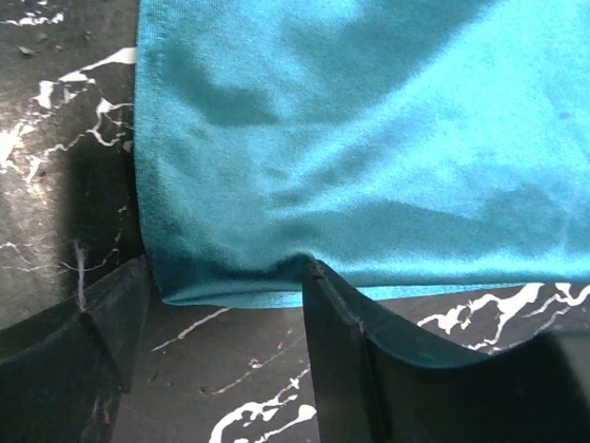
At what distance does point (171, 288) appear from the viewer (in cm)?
15.1

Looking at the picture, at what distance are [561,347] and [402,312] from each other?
0.153 m

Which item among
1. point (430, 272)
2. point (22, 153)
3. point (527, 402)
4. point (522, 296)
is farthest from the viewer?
point (522, 296)

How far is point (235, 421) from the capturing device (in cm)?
17.5

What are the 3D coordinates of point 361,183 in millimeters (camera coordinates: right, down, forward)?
(23, -13, 163)

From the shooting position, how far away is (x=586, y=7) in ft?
0.570

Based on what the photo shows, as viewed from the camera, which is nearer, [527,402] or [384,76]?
[527,402]

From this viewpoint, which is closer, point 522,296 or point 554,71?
point 554,71

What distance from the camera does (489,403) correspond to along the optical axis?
47mm

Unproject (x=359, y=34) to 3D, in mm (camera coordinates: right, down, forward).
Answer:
(21, -61, 151)

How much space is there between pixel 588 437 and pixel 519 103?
163 millimetres

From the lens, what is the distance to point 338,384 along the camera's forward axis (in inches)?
3.84

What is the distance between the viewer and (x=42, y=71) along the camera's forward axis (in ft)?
0.409

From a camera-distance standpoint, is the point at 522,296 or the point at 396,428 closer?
the point at 396,428

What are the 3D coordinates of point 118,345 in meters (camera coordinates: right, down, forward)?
(-0.044, 0.031, 0.110)

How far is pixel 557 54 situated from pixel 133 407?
201mm

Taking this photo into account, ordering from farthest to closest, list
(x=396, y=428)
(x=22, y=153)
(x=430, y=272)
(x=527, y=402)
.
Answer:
(x=430, y=272), (x=22, y=153), (x=396, y=428), (x=527, y=402)

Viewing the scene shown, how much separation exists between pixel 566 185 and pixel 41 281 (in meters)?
0.196

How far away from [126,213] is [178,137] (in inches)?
1.17

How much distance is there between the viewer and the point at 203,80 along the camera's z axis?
13.9 centimetres

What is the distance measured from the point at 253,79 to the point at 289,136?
0.85 inches

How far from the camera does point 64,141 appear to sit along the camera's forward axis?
13.1 centimetres

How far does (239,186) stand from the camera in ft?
0.491
